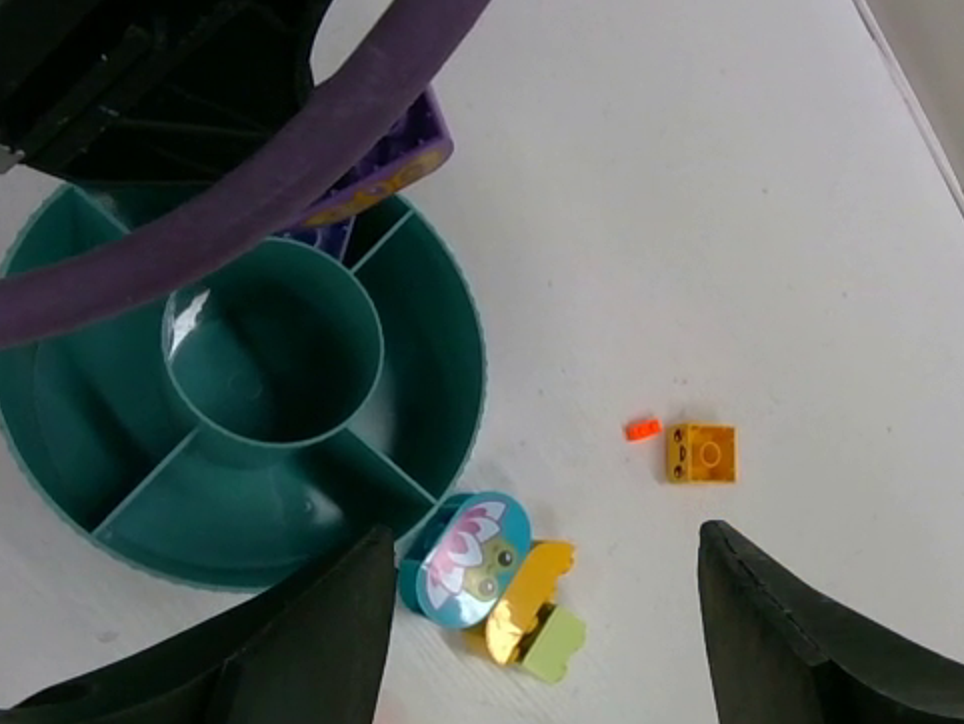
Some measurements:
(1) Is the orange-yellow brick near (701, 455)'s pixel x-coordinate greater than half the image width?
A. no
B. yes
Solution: B. yes
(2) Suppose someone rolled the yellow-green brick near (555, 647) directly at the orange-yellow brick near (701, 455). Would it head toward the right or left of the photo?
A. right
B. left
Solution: A. right
